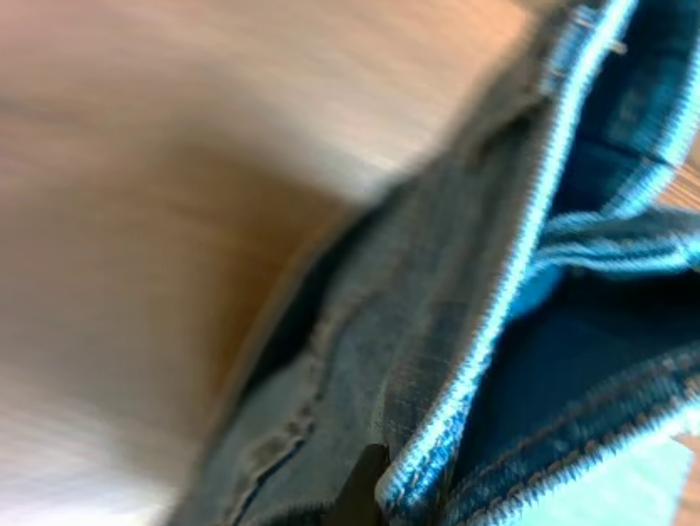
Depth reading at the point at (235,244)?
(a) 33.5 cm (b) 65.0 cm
a
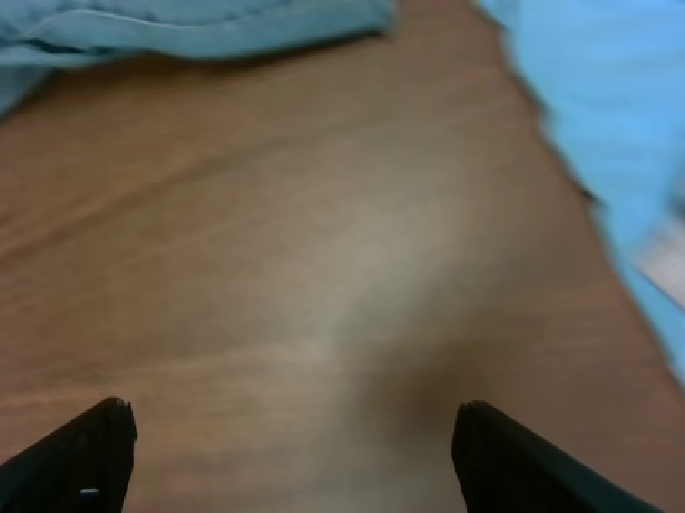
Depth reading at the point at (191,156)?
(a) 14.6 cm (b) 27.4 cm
b
